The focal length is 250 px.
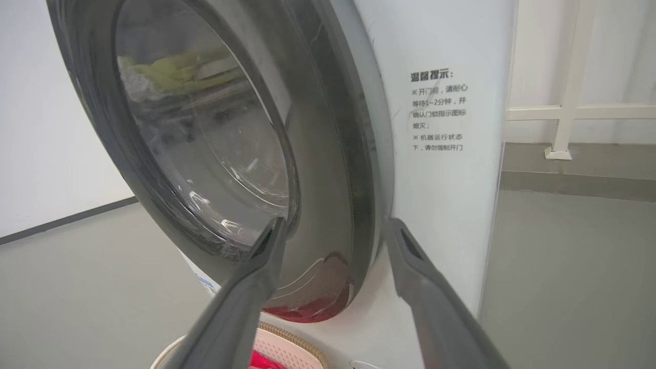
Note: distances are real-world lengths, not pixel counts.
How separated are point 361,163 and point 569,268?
64.7 cm

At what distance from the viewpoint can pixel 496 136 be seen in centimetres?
12.2

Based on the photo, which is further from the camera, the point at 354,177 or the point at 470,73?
the point at 354,177

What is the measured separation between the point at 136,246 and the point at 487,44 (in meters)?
1.21

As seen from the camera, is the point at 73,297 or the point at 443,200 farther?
the point at 73,297

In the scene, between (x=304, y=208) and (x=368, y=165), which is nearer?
(x=368, y=165)

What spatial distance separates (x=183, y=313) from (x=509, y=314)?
2.444 ft

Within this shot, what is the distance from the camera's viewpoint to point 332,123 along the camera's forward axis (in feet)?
0.43

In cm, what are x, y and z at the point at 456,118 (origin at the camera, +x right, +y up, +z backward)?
(6.5, 3.2, -12.5)

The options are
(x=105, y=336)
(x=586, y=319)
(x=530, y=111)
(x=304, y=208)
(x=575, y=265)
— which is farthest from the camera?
(x=530, y=111)

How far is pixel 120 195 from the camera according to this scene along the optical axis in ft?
4.20

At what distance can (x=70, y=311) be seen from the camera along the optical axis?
71.0 centimetres

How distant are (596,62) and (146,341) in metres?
1.36

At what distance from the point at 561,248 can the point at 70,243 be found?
1754 millimetres

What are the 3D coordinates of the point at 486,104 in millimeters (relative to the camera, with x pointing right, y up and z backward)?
(74, 37, -116)

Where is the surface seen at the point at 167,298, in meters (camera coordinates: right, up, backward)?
(-0.451, -0.329, -0.697)

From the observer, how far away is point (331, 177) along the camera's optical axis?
148 mm

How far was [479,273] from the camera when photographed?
0.16m

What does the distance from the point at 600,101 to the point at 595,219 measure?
1.097 feet

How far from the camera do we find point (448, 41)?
112 millimetres

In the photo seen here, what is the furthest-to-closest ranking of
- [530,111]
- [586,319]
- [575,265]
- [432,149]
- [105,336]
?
[530,111]
[105,336]
[575,265]
[586,319]
[432,149]

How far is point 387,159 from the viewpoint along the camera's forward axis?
0.481ft

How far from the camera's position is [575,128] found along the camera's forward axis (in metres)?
0.76
